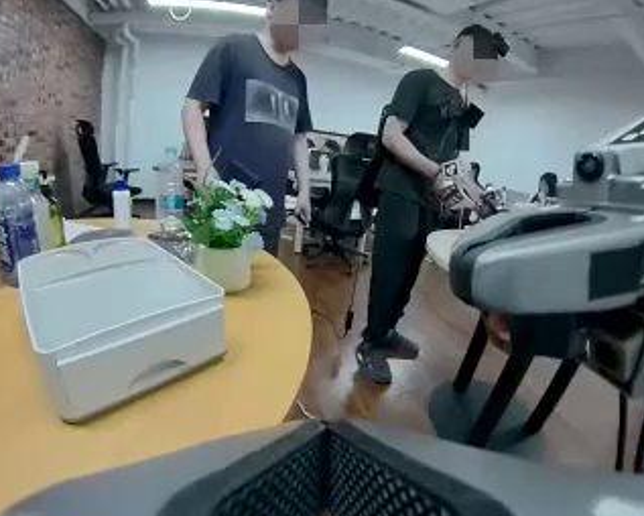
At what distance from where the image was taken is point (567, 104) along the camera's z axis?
9.373 feet

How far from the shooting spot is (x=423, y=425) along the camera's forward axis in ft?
4.017

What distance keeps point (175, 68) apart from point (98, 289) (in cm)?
397.2

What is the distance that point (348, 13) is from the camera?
9.946 ft

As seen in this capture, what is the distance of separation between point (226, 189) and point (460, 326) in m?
2.116

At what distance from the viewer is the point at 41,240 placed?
44.4 cm

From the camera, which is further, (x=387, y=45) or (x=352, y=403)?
(x=387, y=45)

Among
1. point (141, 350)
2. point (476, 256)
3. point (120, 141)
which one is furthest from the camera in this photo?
point (120, 141)

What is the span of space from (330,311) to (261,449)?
2.035 metres

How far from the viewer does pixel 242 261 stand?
0.497 metres

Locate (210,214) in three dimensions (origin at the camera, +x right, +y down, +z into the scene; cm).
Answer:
(-17.1, -6.7, 44.9)

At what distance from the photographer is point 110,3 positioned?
2259mm

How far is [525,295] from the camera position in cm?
9.9

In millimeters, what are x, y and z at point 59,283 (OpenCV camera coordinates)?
(-303, 30, 287)

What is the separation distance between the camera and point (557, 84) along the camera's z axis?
2910 millimetres

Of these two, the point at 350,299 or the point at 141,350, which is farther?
the point at 350,299

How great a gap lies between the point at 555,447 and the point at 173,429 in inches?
63.33
